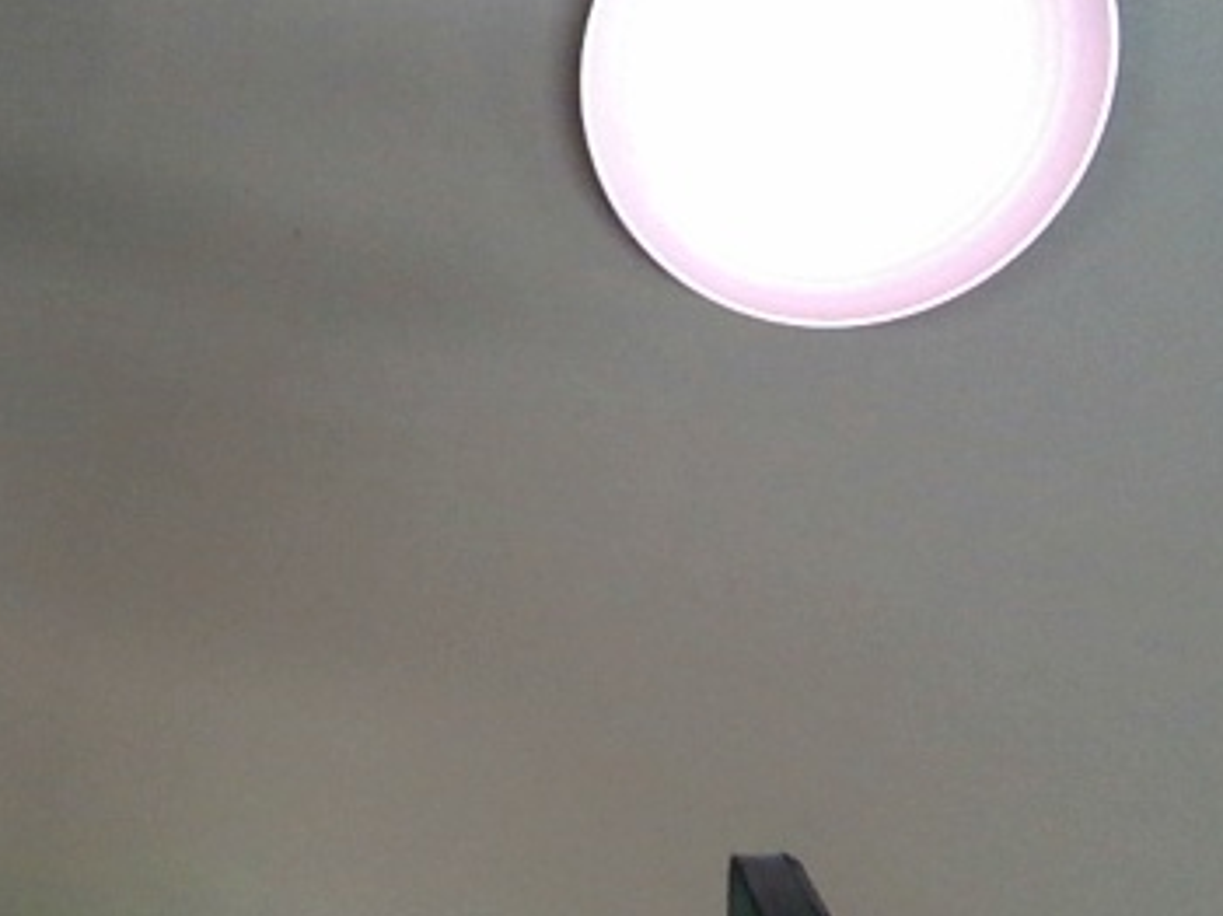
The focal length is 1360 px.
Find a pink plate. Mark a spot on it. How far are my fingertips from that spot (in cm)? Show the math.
Where the fingertips would meet: at (331, 882), depth ≈ 16.4 cm
Pink plate: at (850, 43), depth ≈ 51.3 cm
Forward = object depth - fingertip depth = 51.3 - 16.4 = 34.9 cm
Right of the fingertips ≈ 17.4 cm
Down from the fingertips ≈ -19.2 cm
Straight-line distance = sqrt(forward^2 + right^2 + down^2) = sqrt(34.9^2 + 17.4^2 + (-19.2)^2) = 43.5 cm
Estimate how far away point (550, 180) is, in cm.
55.6
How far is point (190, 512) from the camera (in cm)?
63.0
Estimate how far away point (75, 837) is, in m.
0.704
